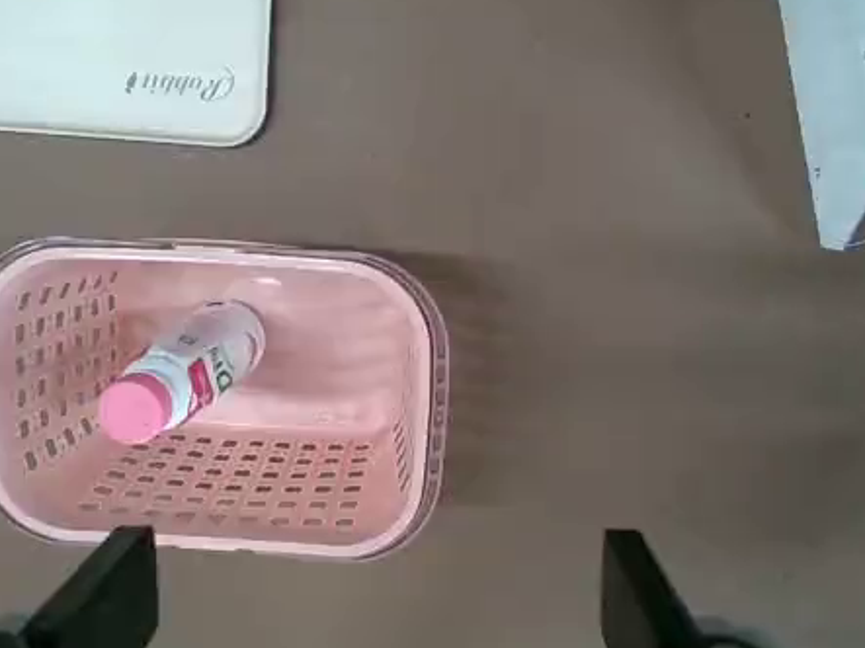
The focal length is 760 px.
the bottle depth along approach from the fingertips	35.1 cm.
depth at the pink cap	43.3 cm.
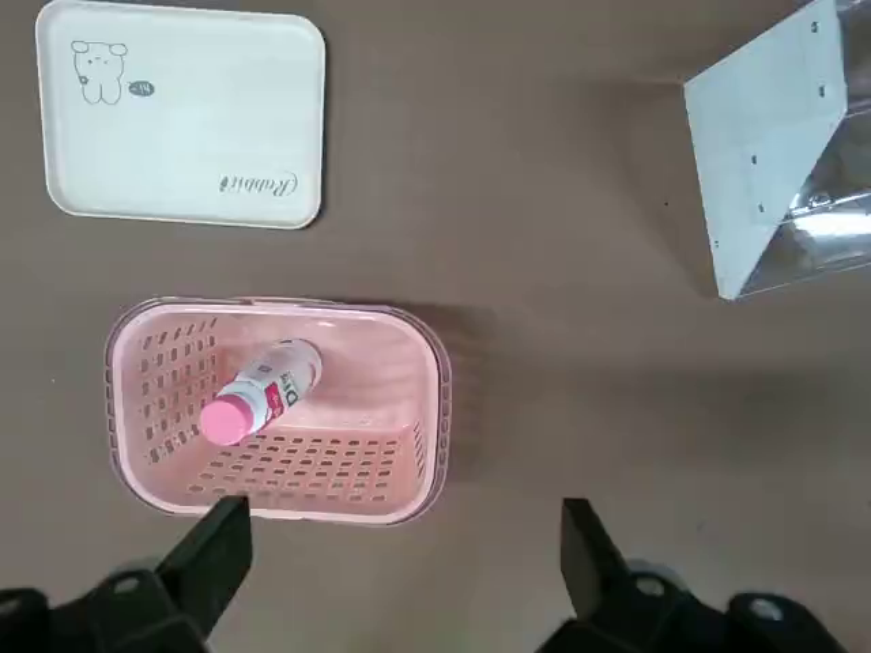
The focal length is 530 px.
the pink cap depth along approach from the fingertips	25.8 cm.
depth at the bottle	50.8 cm.
